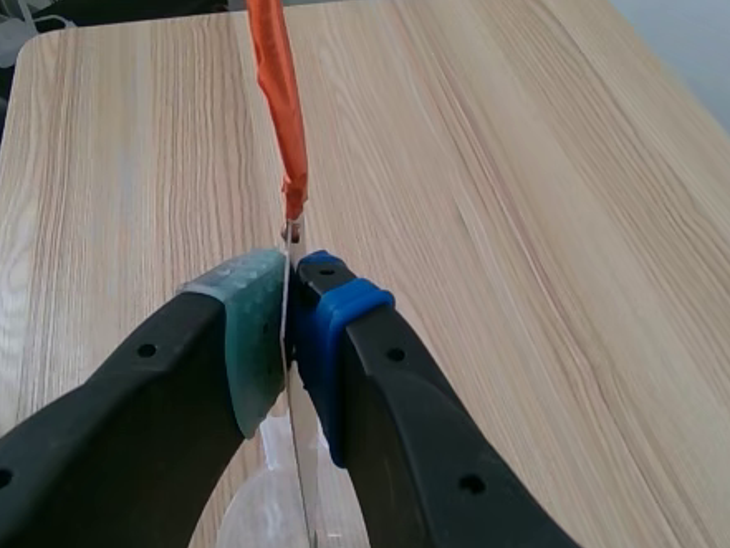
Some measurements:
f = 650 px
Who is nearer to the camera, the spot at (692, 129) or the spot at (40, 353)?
Of the spot at (692, 129) and the spot at (40, 353), the one in front from the camera's view is the spot at (40, 353).

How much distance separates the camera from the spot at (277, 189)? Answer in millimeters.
From the viewpoint of this photo, the spot at (277, 189) is 496 mm away.

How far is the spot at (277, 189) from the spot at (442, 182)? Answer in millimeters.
The 3D distance between the spot at (277, 189) and the spot at (442, 182) comes to 128 mm.

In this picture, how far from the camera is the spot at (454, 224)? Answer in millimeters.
The spot at (454, 224) has a depth from the camera of 478 mm.

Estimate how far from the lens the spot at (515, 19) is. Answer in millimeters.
The depth at the spot at (515, 19) is 648 mm.

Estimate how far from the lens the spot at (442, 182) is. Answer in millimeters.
Looking through the camera, the spot at (442, 182) is about 504 mm away.

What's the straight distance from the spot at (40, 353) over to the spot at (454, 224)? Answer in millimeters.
In the real scene, the spot at (40, 353) and the spot at (454, 224) are separated by 293 mm, point to point.

